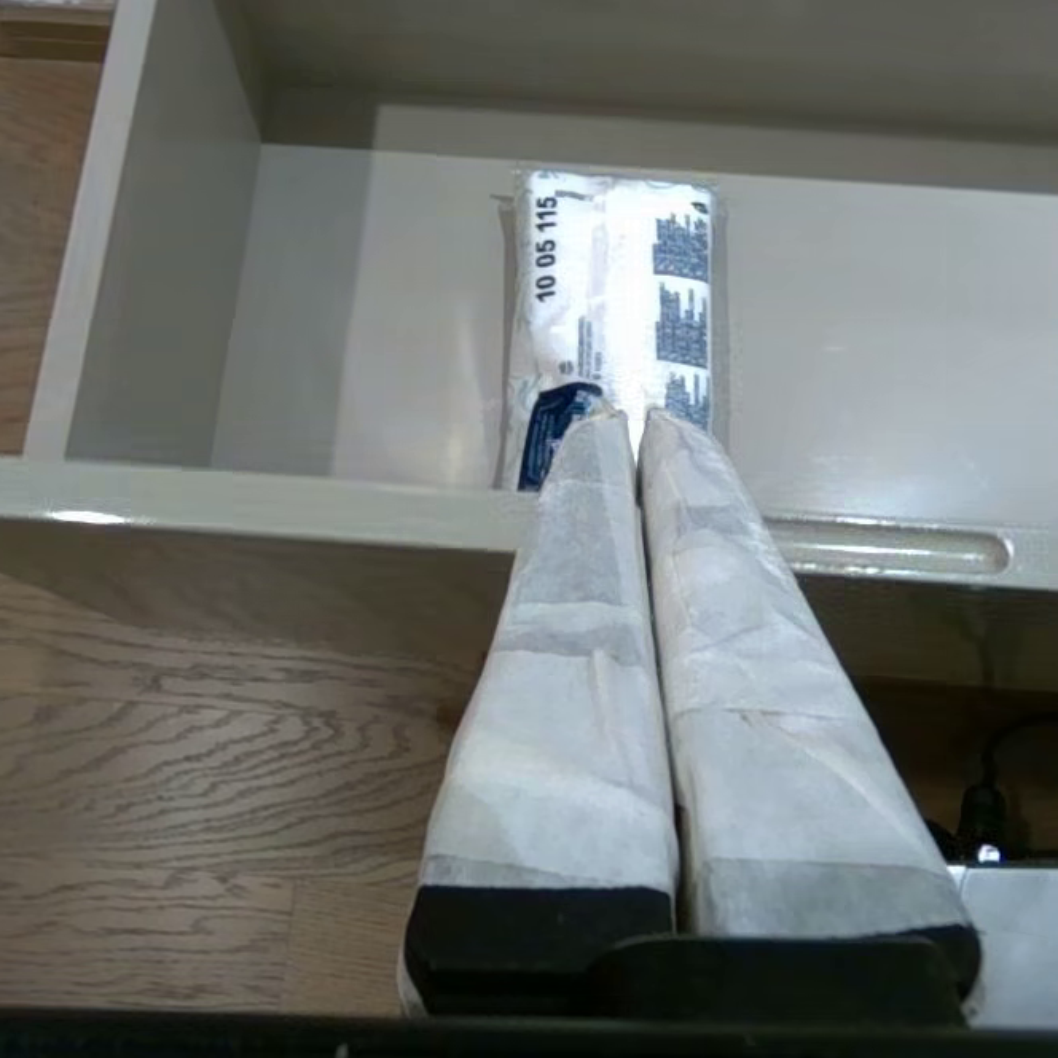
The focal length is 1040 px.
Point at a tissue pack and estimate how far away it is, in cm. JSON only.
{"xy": [609, 293], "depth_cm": 50.9}
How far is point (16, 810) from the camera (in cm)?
86.7
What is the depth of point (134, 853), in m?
0.859
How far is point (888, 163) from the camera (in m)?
0.582
